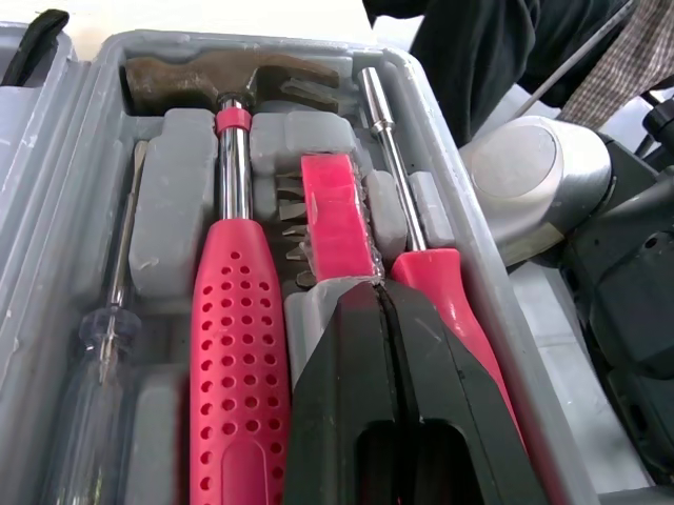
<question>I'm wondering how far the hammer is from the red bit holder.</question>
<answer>Approx. 3.7 cm.</answer>
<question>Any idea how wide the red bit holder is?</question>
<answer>Approx. 1.6 cm.</answer>
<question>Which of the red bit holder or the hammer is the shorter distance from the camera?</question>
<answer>The hammer.</answer>
